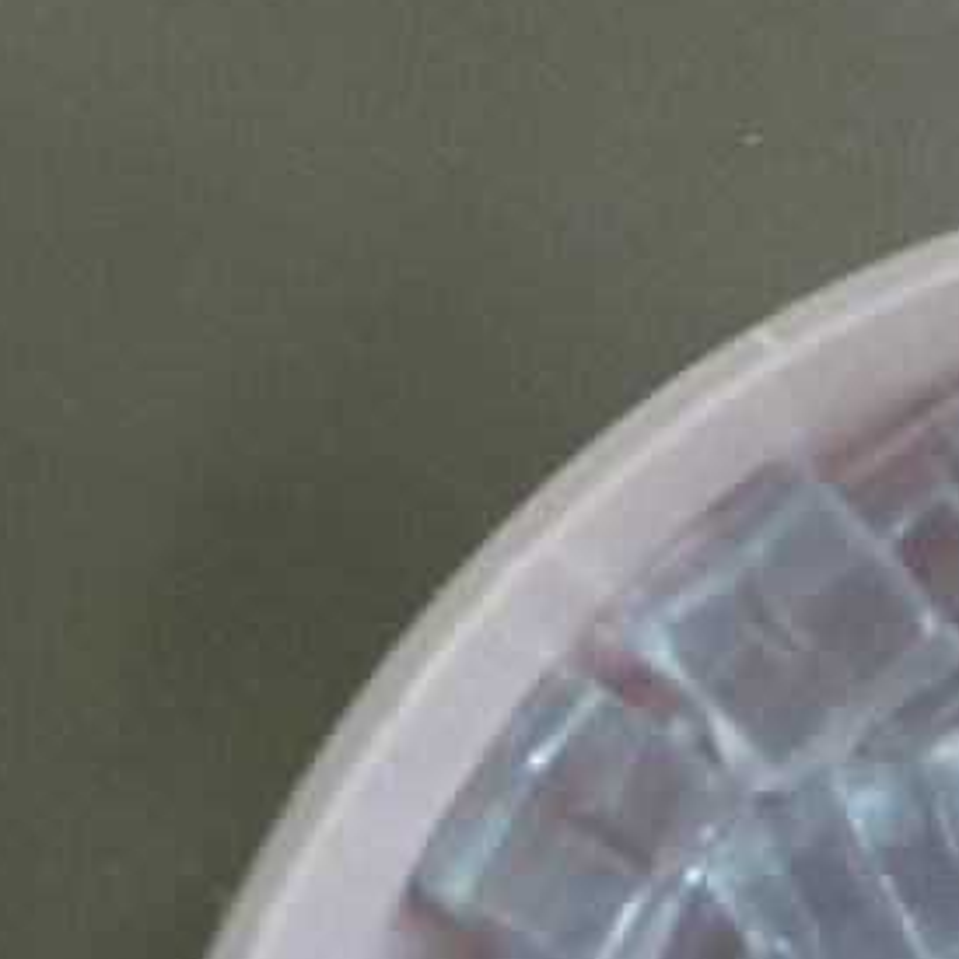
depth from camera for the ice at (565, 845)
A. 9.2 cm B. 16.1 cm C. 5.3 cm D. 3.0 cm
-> B
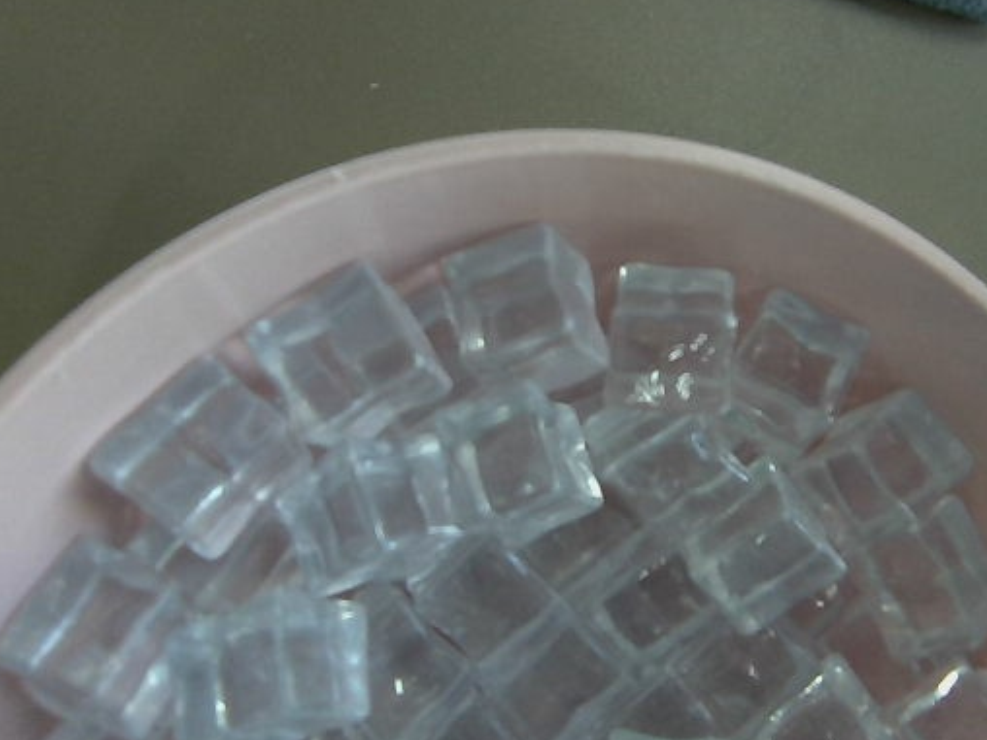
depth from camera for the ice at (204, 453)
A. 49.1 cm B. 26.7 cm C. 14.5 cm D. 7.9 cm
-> C
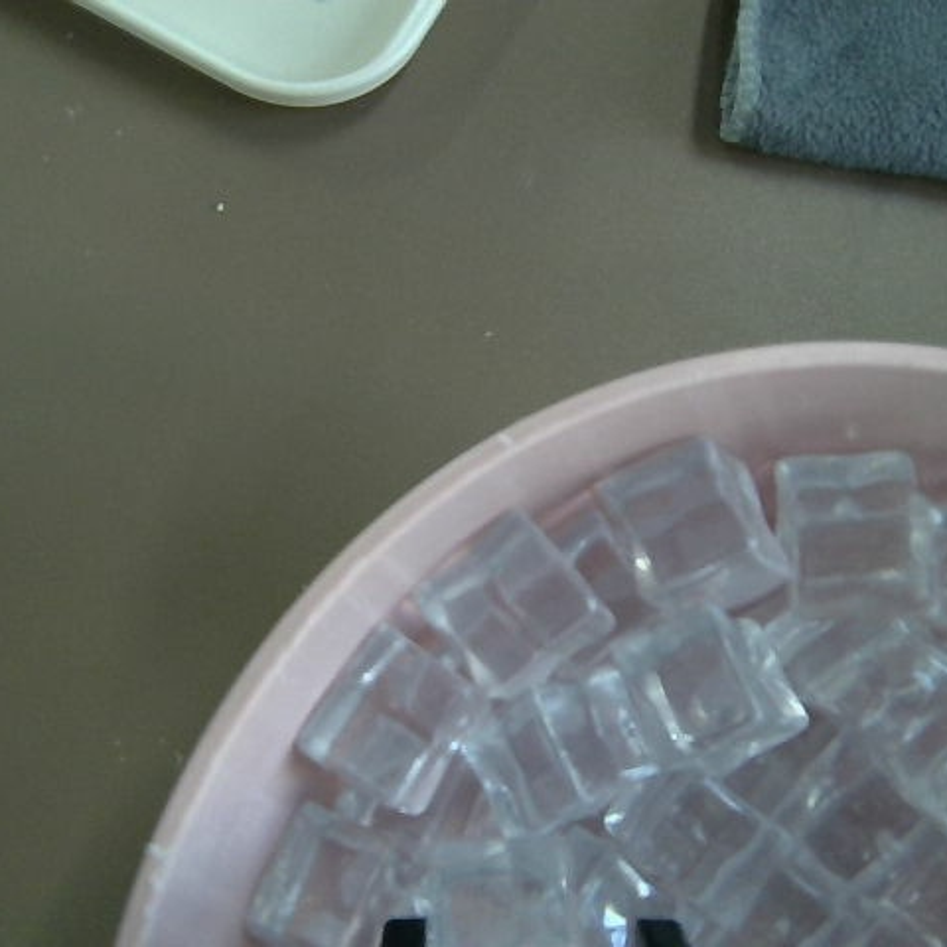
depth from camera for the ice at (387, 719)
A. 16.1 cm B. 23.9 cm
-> A
